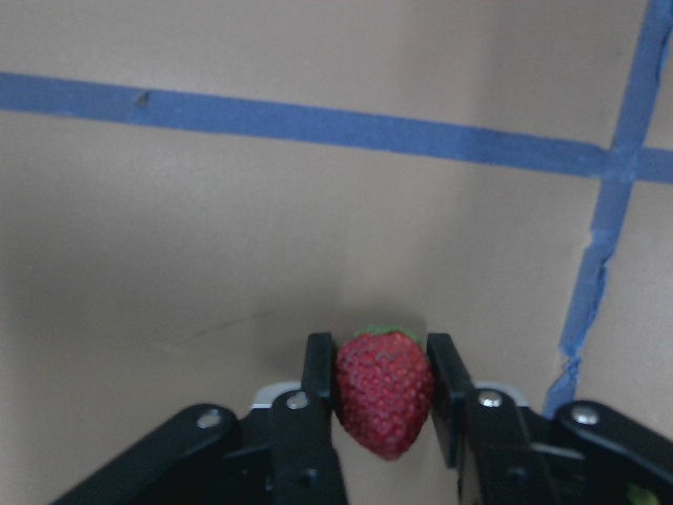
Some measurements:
- What's the range from the camera to the surface at (x=96, y=25), in mm? No need to be exact. Answer in JSON.
- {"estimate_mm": 126}
- How far does the surface at (x=304, y=117) sit from the surface at (x=217, y=274), in mm? No need to be exact. Answer in JSON.
- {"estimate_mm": 52}
- Can you tell how far the surface at (x=325, y=119) is from the camera, in mm? No need to be exact. Answer in JSON.
- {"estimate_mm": 135}
- What's the depth of the surface at (x=144, y=174) in this frame, in mm? No need to be exact. Answer in JSON.
- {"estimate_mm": 137}
- The surface at (x=304, y=117) is further than the surface at (x=288, y=464) by how much, in mm? No need to be exact. Answer in JSON.
- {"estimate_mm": 45}
- Tell me how far into the scene the surface at (x=615, y=92) sits, measured from the camera. Report lengths in mm. No need to be exact. Answer in JSON.
- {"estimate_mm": 137}
- Give me the depth of the surface at (x=217, y=274). Report lengths in mm. No need to be exact. Answer in JSON.
- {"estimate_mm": 145}
